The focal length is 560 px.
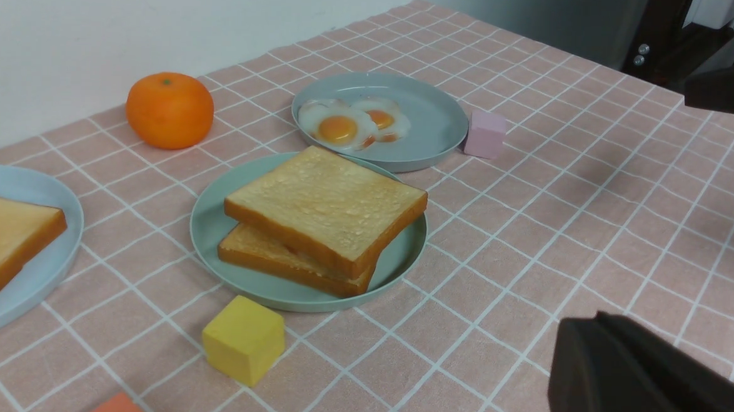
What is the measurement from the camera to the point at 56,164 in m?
0.504

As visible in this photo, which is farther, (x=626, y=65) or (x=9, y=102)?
(x=626, y=65)

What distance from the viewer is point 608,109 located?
0.731 metres

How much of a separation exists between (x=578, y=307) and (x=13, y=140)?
519mm

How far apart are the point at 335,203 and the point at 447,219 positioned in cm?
12.7

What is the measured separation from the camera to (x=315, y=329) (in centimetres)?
38.4

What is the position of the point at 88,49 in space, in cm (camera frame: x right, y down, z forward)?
(-26.7, -15.0, 55.1)

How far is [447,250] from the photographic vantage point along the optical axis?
1.567ft

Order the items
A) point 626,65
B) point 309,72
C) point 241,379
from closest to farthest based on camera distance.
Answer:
point 241,379 → point 309,72 → point 626,65

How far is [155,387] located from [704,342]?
1.244ft

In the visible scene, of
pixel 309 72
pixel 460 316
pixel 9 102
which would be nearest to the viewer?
pixel 460 316

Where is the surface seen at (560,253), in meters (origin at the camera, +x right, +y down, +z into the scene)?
(0.170, 0.041, 0.493)

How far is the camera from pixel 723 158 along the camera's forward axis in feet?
2.164

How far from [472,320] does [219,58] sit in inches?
18.00

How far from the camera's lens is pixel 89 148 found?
1.743ft

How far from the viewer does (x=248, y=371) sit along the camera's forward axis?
0.329 meters

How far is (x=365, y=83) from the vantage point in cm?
68.4

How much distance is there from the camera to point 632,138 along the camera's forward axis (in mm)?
672

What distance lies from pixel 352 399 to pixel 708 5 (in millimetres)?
1017

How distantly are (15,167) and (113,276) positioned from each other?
0.136 meters

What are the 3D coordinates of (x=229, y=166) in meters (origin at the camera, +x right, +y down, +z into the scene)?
(-0.130, -0.038, 0.537)

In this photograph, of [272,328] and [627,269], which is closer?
[272,328]

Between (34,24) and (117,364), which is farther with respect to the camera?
(34,24)
